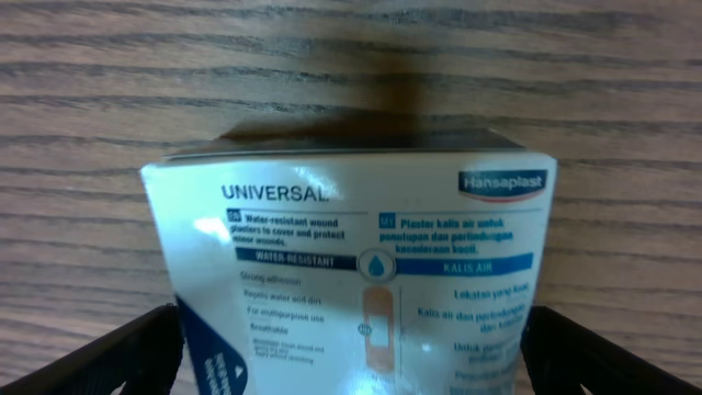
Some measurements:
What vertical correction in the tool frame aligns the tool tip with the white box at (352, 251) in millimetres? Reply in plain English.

Estimate: 30 mm up.

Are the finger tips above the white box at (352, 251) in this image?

No.

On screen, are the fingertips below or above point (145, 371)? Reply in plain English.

In the shot, the fingertips are above point (145, 371).

